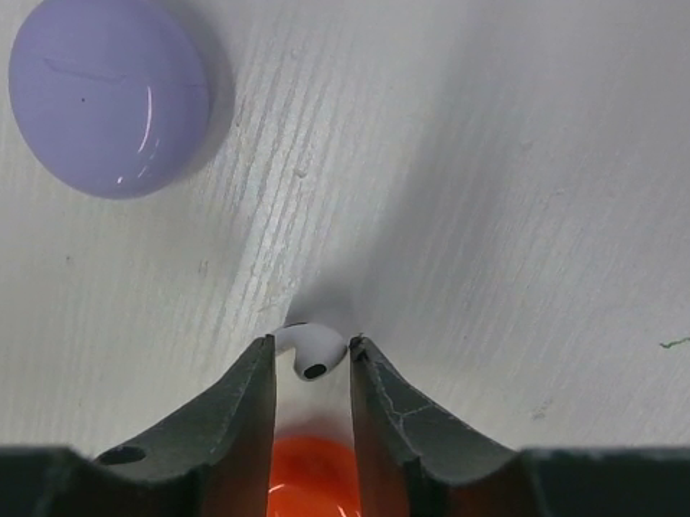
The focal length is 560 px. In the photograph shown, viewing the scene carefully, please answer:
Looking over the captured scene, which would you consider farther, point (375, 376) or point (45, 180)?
point (45, 180)

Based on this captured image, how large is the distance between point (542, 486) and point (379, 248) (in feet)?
0.37

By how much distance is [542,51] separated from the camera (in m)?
0.12

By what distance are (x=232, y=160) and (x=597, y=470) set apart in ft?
0.41

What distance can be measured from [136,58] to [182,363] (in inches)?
3.41

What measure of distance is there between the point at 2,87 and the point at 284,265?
91 mm

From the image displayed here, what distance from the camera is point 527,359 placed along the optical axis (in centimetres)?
14.6

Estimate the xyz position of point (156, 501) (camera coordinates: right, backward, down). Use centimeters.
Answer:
(-1.5, -4.4, 2.0)

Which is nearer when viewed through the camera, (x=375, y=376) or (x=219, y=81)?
(x=375, y=376)

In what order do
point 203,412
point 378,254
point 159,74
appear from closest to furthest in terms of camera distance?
point 203,412
point 159,74
point 378,254

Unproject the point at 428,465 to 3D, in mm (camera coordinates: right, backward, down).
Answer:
(10, -68, 25)

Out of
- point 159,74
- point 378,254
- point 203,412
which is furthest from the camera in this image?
point 378,254

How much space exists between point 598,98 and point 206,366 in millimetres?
123

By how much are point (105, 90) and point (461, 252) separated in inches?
3.61

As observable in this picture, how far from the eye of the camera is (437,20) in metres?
0.13

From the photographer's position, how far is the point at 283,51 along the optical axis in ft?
0.44

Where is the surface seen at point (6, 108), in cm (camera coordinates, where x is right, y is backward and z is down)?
(-9.3, -15.2, -4.1)

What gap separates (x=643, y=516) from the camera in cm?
3.2

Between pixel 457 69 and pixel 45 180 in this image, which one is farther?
pixel 45 180

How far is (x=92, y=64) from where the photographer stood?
12.4 cm

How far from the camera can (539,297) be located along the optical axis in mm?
141

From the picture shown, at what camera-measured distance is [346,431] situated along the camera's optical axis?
0.16m

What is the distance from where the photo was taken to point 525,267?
5.48 inches
